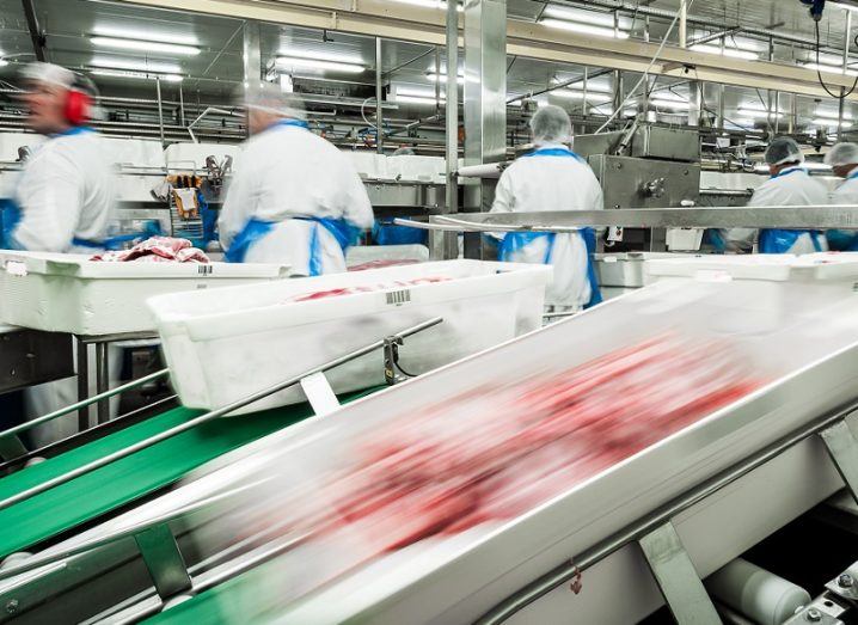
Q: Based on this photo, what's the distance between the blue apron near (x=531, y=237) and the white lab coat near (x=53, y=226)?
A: Approximately 1.96 meters.
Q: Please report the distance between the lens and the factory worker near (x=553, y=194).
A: Approximately 3.93 meters.
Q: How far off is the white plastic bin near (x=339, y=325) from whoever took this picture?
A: Approximately 2.07 meters.
